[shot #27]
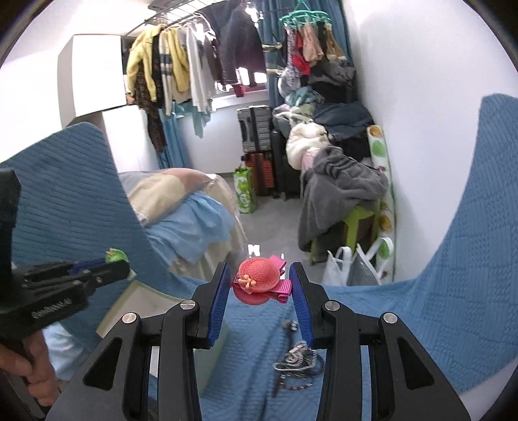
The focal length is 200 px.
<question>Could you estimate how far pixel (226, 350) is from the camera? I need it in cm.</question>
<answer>34 centimeters</answer>
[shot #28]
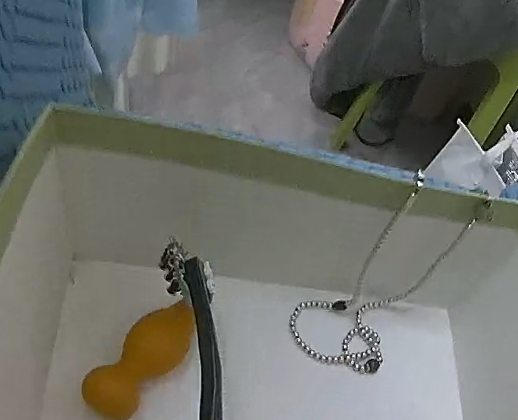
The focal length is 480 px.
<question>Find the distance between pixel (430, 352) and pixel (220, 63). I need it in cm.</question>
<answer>101 centimeters</answer>
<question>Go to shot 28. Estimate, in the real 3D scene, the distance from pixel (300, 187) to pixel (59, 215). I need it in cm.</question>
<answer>11 centimeters</answer>
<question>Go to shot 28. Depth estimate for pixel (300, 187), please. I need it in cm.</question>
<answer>20 centimeters</answer>
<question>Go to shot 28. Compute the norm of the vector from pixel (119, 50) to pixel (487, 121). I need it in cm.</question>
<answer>64 centimeters</answer>
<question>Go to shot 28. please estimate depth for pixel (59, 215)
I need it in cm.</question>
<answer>21 centimeters</answer>
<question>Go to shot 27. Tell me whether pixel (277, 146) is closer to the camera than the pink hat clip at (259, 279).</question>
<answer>Nope</answer>
